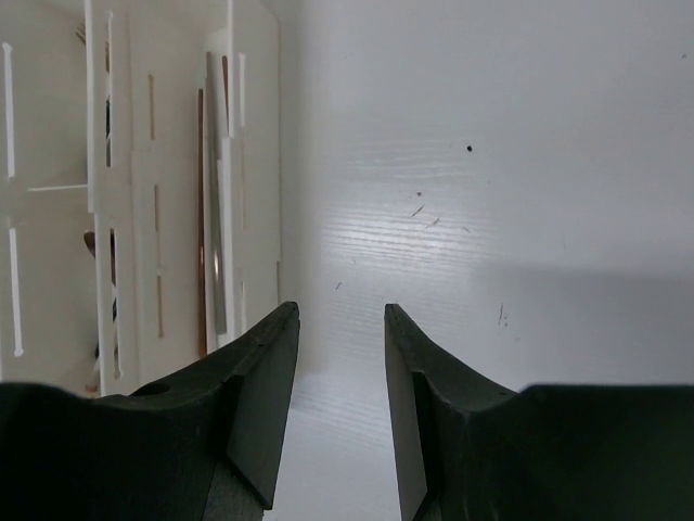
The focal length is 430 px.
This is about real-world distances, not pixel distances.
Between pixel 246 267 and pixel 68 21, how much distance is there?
312mm

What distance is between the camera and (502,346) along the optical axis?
0.878ft

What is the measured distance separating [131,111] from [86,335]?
0.788 feet

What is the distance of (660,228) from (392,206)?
0.156 meters

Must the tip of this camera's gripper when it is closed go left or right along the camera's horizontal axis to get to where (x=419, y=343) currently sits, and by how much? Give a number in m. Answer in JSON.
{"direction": "right", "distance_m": 0.021}

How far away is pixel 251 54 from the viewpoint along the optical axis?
0.959 ft

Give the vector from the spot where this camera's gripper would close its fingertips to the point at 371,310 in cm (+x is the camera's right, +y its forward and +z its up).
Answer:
(1.6, 15.6, -1.9)

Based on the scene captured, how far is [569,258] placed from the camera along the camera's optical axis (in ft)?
0.814

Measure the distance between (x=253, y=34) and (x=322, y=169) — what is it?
0.104m

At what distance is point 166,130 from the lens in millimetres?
334

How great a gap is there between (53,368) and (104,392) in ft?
0.467

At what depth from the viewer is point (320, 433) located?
1.085ft

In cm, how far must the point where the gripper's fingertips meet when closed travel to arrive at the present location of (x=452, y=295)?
14.8

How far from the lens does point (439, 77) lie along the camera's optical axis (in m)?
0.275

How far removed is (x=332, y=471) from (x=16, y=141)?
0.383 meters

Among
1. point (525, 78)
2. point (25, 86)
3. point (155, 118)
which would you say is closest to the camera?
point (525, 78)

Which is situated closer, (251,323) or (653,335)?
(653,335)

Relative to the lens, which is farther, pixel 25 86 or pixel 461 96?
pixel 25 86

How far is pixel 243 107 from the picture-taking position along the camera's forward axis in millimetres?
287

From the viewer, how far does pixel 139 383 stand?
321 millimetres

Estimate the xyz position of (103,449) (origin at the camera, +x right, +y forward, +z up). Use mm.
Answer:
(-25, 42, -19)

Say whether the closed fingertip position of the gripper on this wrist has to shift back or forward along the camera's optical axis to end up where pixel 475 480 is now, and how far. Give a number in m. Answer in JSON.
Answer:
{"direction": "back", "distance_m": 0.101}

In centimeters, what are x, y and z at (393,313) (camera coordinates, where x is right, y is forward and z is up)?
(1.1, 13.1, -1.7)

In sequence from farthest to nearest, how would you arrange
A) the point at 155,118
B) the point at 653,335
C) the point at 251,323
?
the point at 155,118 → the point at 251,323 → the point at 653,335

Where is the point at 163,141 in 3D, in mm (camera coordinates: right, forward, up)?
(-151, 331, 91)

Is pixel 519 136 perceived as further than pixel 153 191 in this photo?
No

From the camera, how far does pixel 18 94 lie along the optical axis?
1.189 feet
